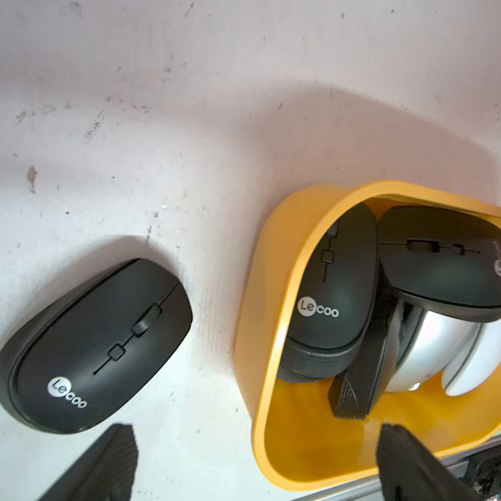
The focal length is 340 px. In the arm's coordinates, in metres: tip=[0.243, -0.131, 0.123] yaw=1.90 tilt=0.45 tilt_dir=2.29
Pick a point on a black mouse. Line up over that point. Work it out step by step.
Black mouse: at (81, 357)
Spot straight below the gripper: (177, 301)
Error right in the image: about -0.048 m
Error up in the image: about -0.012 m
Image right, in the arm's axes = (cos(yaw), sin(yaw)) = (cos(1.90), sin(1.90)) = (-0.323, 0.946)
Image up, in the arm's axes = (-sin(yaw), cos(yaw)) = (-0.946, -0.323)
Move = error right * image right + error up * image up = -0.048 * (-0.323, 0.946) + (-0.012) * (-0.946, -0.323) = (0.027, -0.042) m
Goal = tip + move = (0.243, -0.131) + (0.027, -0.042) = (0.270, -0.173) m
Length of the move = sqrt(0.027^2 + (-0.042)^2) = 0.050 m
Lined up before the move (within 0.02 m)? 0.050 >= 0.02, so no
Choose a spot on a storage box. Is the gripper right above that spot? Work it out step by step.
Storage box: at (315, 450)
Spot straight below the gripper: (177, 301)
Error right in the image: about 0.071 m
Error up in the image: about -0.095 m
Image right, in the arm's axes = (cos(yaw), sin(yaw)) = (cos(1.90), sin(1.90)) = (-0.323, 0.946)
Image up, in the arm's axes = (-sin(yaw), cos(yaw)) = (-0.946, -0.323)
Move = error right * image right + error up * image up = 0.071 * (-0.323, 0.946) + (-0.095) * (-0.946, -0.323) = (0.067, 0.098) m
Goal = tip + move = (0.243, -0.131) + (0.067, 0.098) = (0.310, -0.033) m
Length of the move = sqrt(0.067^2 + 0.098^2) = 0.119 m
Lined up (within 0.02 m)? 0.119 >= 0.02, so no
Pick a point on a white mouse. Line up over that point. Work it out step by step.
White mouse: at (464, 374)
Spot straight below the gripper: (177, 301)
Error right in the image: about 0.201 m
Error up in the image: about -0.081 m
Image right, in the arm's axes = (cos(yaw), sin(yaw)) = (cos(1.90), sin(1.90)) = (-0.323, 0.946)
Image up, in the arm's axes = (-sin(yaw), cos(yaw)) = (-0.946, -0.323)
Move = error right * image right + error up * image up = 0.201 * (-0.323, 0.946) + (-0.081) * (-0.946, -0.323) = (0.012, 0.216) m
Goal = tip + move = (0.243, -0.131) + (0.012, 0.216) = (0.255, 0.085) m
Length of the move = sqrt(0.012^2 + 0.216^2) = 0.216 m
Lined up before the move (within 0.02 m)? 0.216 >= 0.02, so no
